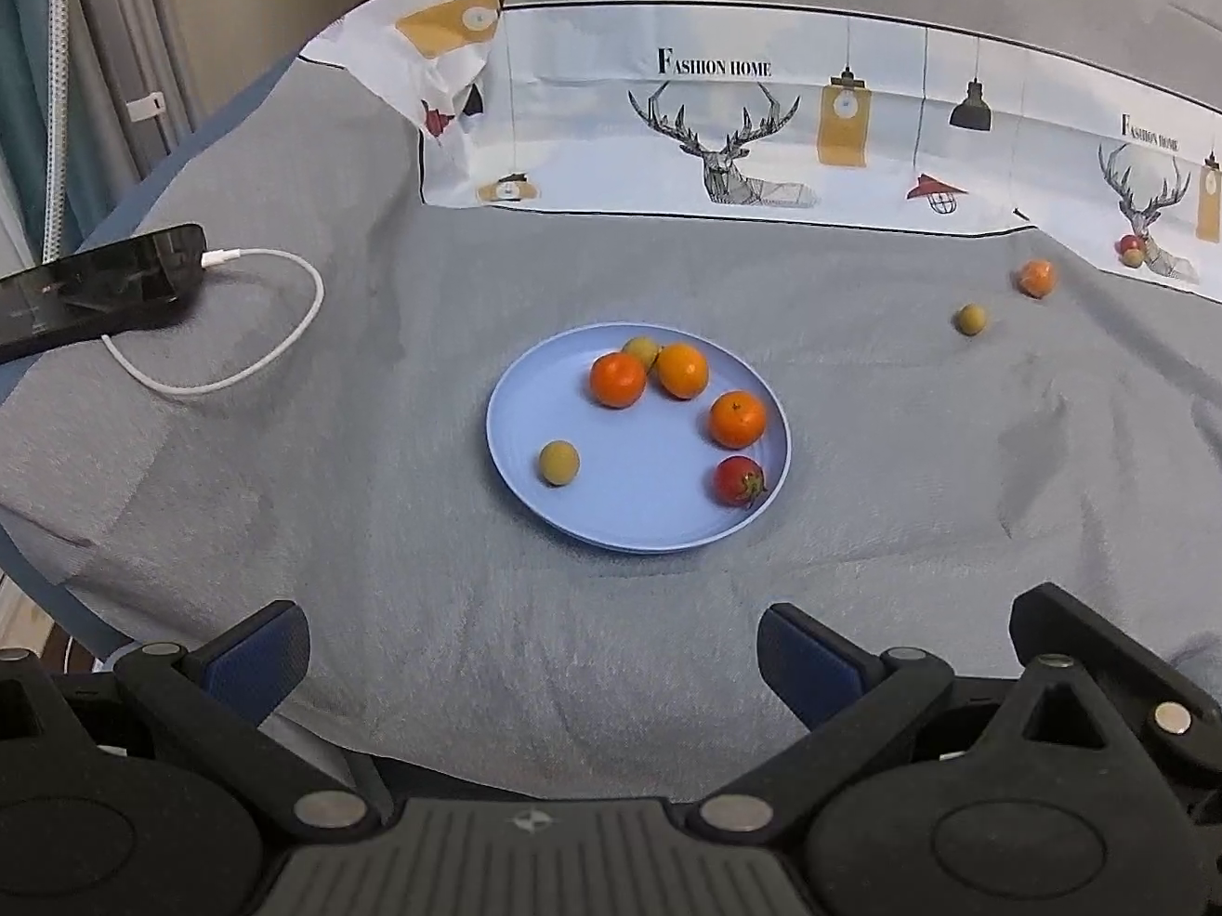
The distance from the camera to the light blue plate is 42.7 centimetres.
By my estimate, the black phone is 31.6 centimetres from the camera.
The light blue plate measures 19.4 centimetres across.
The segment joining the black phone located at [141, 280] and the small yellow-green fruit located at [559, 460] has a length of 26.4 centimetres.
